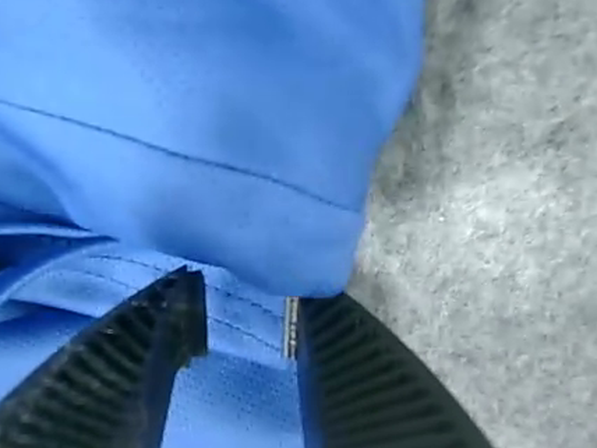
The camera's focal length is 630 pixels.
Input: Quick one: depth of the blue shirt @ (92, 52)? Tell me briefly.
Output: Its depth is about 10.3 cm.
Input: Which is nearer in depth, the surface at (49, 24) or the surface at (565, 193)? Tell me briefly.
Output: Closer: the surface at (49, 24)
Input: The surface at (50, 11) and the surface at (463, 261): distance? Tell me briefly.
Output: Looks like 10.0 cm.
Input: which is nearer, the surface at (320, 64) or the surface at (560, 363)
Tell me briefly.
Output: The surface at (320, 64) is closer to the camera.
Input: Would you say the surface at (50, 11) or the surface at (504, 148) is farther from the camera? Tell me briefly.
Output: Probably the surface at (504, 148).
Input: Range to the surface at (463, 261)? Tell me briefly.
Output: Its depth is about 14.7 cm.
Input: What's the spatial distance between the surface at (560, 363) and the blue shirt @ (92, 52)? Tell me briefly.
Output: It's about 12.9 cm.
